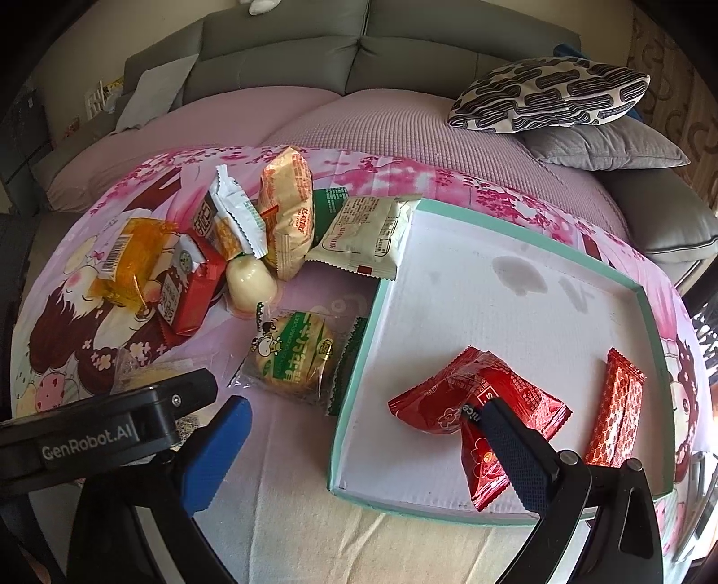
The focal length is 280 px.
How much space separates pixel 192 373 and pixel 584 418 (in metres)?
0.254

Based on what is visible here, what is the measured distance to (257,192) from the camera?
0.273m

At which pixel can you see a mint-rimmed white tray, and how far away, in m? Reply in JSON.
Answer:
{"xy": [355, 373], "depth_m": 0.140}

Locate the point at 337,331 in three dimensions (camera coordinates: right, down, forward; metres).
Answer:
(-0.018, 0.009, 0.184)

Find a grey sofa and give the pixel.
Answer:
[359,54]

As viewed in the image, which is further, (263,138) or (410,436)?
(263,138)

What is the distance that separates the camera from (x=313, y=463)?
0.138 meters

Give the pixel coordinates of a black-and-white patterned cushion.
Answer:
(552, 95)

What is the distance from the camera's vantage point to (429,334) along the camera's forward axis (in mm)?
183

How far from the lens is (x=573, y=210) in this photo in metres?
0.313

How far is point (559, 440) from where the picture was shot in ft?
0.463

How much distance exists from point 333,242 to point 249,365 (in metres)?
0.096

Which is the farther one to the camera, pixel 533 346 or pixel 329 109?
pixel 329 109

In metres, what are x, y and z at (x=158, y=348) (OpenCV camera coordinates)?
(-0.159, 0.024, 0.169)

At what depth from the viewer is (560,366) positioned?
0.172m

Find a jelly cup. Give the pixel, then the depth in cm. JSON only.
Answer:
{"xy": [249, 283], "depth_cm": 17.6}

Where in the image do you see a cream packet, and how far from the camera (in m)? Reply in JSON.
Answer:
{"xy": [364, 238], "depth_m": 0.171}

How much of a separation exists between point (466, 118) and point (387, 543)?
22.43 inches

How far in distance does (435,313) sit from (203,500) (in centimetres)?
17.6

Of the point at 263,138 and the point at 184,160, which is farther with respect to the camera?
the point at 263,138

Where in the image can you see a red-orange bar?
(615, 404)

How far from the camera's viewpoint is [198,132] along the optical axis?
1.482 feet

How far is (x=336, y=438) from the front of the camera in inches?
4.71
